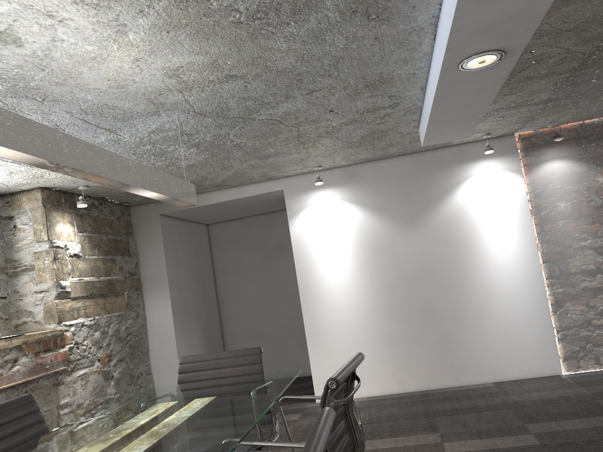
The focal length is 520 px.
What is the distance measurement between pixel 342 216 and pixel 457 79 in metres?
2.46

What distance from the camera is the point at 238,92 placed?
2.68 m

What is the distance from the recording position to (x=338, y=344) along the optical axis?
15.9 feet

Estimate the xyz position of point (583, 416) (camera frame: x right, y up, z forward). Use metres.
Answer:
(1.83, -1.23, 3.38)

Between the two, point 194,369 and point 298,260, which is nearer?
point 194,369

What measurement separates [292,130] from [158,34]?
1628 millimetres

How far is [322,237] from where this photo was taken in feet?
16.2

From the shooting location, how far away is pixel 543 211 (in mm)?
4263

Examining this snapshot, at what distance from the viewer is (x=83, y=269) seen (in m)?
4.29

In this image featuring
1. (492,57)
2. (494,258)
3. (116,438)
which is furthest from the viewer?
(494,258)

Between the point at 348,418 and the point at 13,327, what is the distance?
2.99 meters

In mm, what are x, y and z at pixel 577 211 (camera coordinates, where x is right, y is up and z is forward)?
(1851, 97, 3496)

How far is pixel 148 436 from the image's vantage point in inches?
70.1

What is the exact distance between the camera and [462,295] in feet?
15.4

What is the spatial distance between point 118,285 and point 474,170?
3416mm

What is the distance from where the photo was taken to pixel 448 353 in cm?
468

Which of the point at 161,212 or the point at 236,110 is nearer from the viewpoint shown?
the point at 236,110

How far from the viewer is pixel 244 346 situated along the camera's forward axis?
6.40 meters

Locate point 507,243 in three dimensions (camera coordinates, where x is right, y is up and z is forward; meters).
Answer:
(1.84, -0.16, 4.66)

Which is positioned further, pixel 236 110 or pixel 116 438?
pixel 236 110

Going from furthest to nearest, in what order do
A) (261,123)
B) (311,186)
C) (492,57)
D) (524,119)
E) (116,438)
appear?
(311,186)
(524,119)
(261,123)
(492,57)
(116,438)

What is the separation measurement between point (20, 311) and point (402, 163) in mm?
3427

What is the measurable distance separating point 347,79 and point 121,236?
3.10 m
